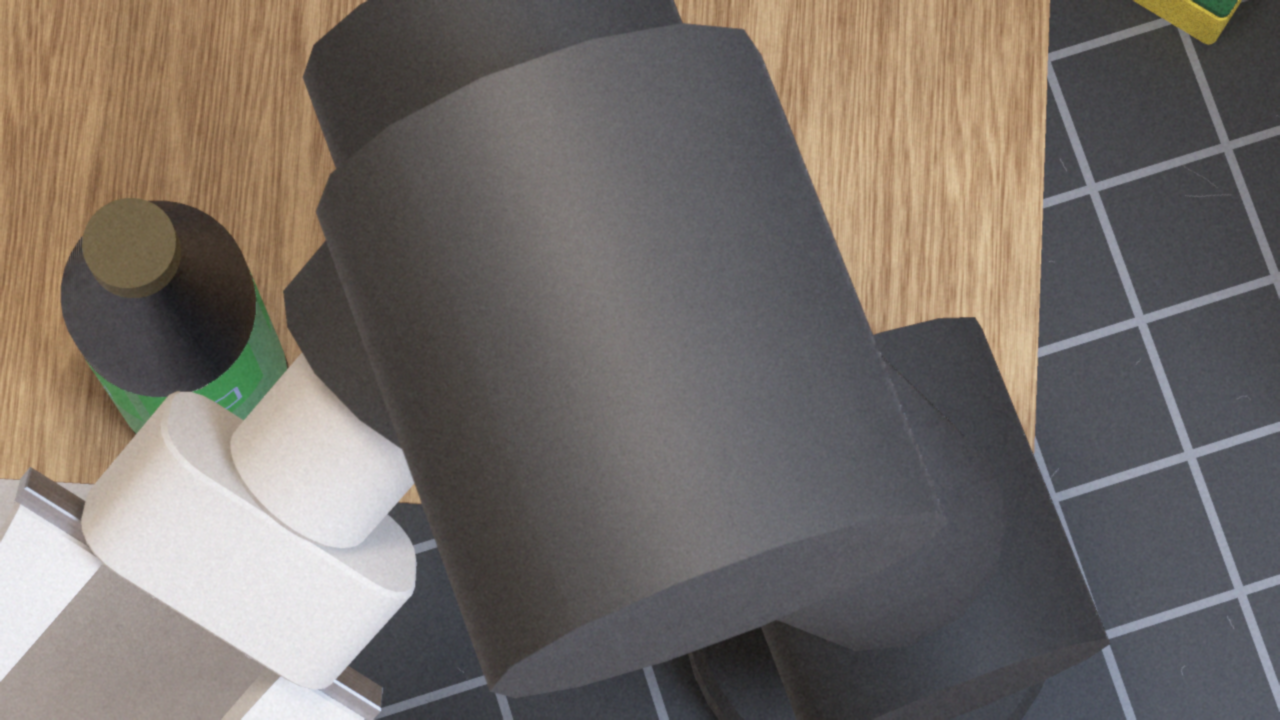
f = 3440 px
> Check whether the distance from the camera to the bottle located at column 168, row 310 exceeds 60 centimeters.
yes
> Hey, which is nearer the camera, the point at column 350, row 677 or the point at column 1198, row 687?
point at column 350, row 677
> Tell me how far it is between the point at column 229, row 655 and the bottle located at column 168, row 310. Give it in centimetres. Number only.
96
